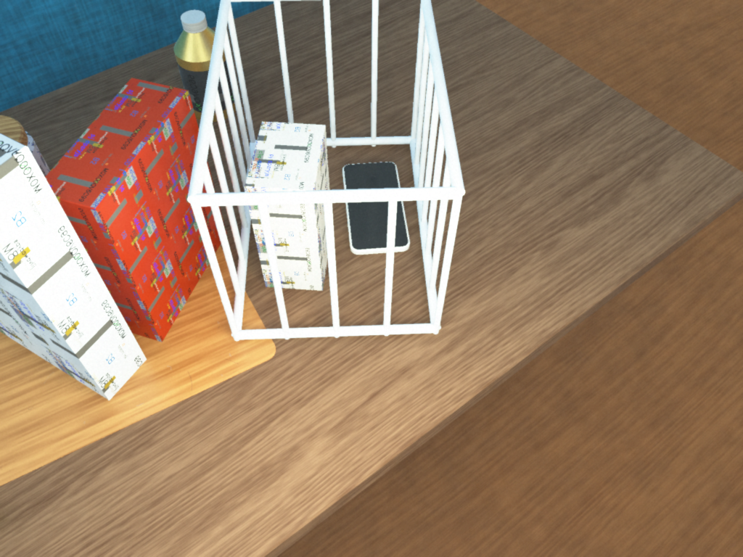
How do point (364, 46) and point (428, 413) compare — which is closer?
point (428, 413)

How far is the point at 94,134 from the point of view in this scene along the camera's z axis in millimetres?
566

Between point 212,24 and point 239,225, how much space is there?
0.533 meters

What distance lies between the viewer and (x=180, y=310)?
704mm

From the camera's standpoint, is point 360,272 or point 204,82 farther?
point 204,82

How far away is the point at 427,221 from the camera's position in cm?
77.3

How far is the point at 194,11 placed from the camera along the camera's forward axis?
805 mm

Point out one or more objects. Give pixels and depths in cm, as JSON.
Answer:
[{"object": "phone", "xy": [373, 214], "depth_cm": 78.1}]

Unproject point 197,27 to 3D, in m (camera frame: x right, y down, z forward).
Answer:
(-0.214, -0.308, 0.796)

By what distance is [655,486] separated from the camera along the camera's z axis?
1.267 m

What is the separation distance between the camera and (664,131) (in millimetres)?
886

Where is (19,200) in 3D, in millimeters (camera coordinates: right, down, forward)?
(-243, -54, 447)

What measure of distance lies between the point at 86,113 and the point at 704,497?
1.279 m

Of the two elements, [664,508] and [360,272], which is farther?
[664,508]

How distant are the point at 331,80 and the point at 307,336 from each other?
31.3cm

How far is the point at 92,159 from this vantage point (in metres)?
0.548

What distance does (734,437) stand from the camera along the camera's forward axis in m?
1.328

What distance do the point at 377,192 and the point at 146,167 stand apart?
21.2cm
